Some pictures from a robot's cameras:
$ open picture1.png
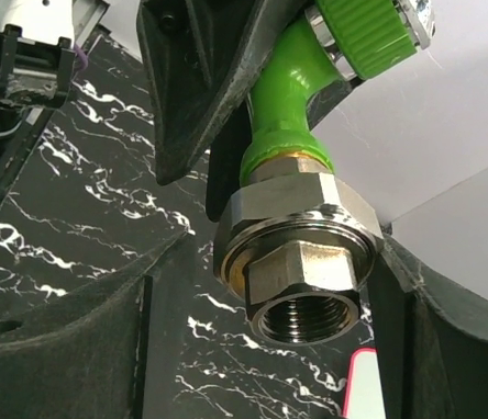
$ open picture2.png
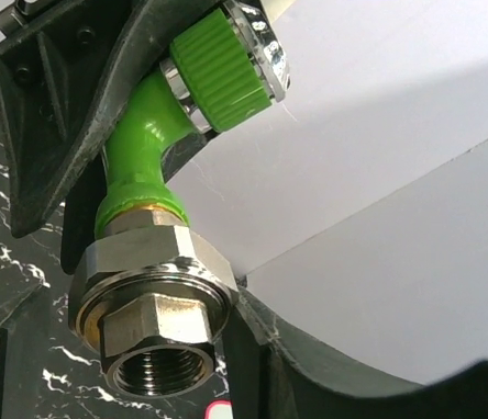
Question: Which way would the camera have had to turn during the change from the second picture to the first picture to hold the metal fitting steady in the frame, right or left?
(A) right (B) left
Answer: (A)

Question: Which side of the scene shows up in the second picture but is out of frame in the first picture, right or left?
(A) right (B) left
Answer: (A)

